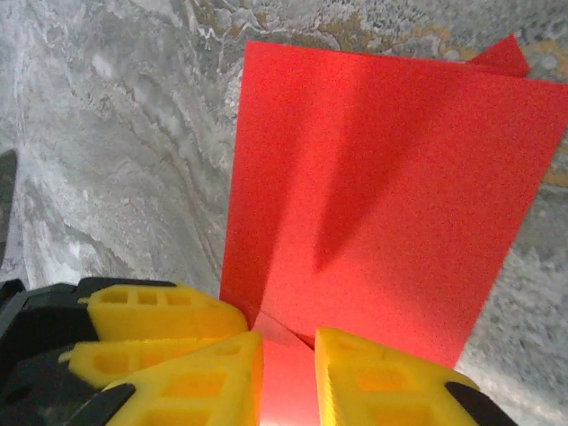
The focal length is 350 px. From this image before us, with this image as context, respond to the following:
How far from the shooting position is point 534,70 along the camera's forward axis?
0.244 feet

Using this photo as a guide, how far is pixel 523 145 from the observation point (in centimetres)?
7.7

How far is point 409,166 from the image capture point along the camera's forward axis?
0.09 metres

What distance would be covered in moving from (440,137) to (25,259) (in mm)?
654

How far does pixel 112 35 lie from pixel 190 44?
0.09 meters

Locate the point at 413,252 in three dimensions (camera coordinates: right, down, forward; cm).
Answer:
(3.6, 1.1, 9.7)

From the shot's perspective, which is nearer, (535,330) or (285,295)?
(535,330)

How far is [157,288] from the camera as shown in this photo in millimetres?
153

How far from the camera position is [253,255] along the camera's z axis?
144mm

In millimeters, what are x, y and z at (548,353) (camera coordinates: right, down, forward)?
(62, 33, 81)

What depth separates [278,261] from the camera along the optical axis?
13.5 centimetres

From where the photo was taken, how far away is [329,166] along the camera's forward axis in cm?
11.1

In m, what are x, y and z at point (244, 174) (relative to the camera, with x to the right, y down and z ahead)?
(-0.016, -0.015, 0.140)

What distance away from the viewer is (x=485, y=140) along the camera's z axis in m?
0.08

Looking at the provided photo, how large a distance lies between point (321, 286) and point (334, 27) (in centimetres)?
8.4

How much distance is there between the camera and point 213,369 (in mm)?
71

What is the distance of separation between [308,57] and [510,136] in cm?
6.3

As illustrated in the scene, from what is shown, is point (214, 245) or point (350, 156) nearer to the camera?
point (350, 156)

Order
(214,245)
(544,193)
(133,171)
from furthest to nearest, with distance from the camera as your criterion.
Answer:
(133,171) > (214,245) > (544,193)

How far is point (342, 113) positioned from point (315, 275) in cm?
5.6

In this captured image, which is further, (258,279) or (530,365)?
(258,279)

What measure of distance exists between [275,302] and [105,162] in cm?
18.3

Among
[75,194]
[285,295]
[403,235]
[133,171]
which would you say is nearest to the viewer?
[403,235]
